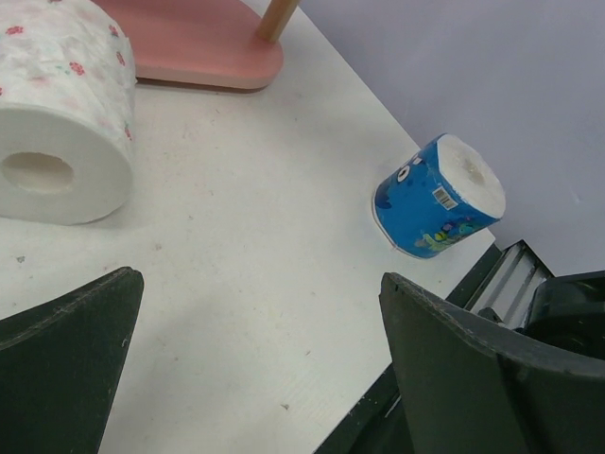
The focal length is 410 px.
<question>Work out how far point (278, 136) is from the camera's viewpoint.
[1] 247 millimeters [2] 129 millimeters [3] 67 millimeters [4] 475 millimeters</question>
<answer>4</answer>
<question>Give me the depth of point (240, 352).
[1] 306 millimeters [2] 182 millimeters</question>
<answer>1</answer>
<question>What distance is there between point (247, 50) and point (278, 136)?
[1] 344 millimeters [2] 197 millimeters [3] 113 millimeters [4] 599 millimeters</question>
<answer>3</answer>
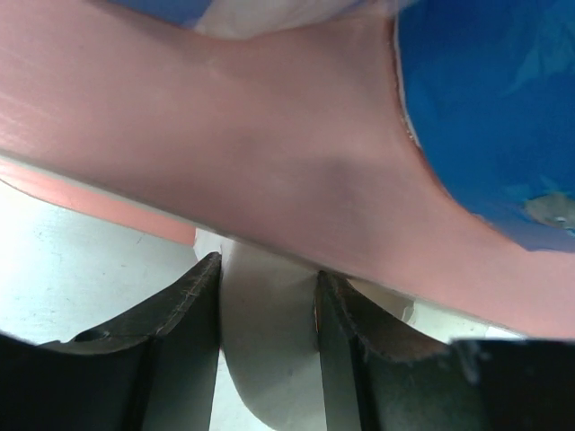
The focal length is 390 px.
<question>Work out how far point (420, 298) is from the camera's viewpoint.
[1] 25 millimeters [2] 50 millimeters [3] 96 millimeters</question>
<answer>3</answer>
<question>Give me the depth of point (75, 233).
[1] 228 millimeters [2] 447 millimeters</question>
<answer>1</answer>
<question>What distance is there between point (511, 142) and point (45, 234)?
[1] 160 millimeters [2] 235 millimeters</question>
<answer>2</answer>
